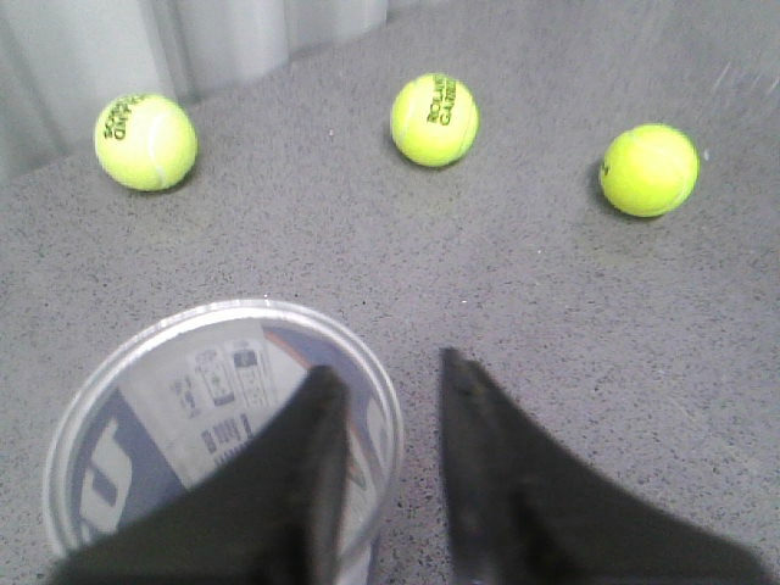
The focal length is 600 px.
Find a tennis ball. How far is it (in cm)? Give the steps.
Position in the image: (144, 134)
Edge pixels: (145, 94), (145, 190)
Size in the image = 190 - 94 = 96 px
Actual size ≈ 6.4 cm
Depth = focal length × actual size / size in the image = 600 × 6.4 / 96 = 40.0 cm
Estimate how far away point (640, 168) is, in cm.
42.2
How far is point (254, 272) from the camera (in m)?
0.41
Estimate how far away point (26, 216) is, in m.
0.41
